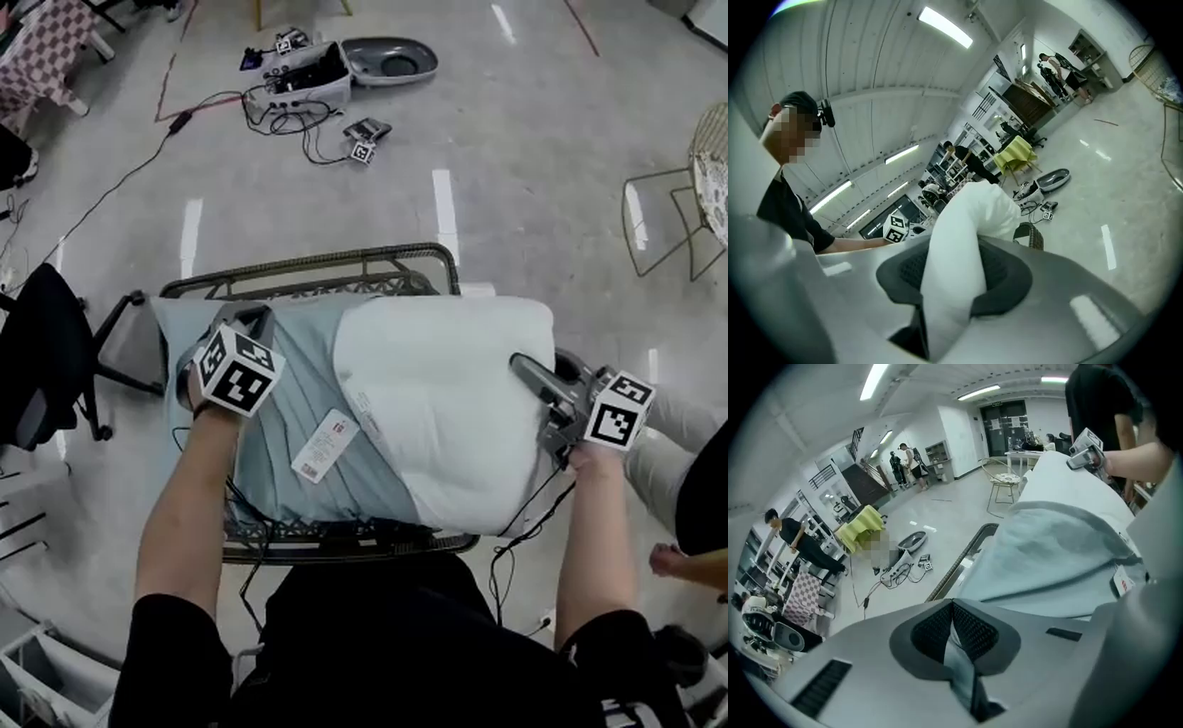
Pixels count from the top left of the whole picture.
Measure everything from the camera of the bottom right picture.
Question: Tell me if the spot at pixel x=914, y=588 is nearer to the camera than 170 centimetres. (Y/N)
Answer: Y

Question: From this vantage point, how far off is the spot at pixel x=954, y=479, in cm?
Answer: 331.5 centimetres

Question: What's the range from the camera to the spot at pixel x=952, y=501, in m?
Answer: 2.180 metres

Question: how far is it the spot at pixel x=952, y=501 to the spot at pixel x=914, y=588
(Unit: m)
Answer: 1.847 metres

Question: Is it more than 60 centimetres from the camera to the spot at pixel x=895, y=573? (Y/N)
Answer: Y

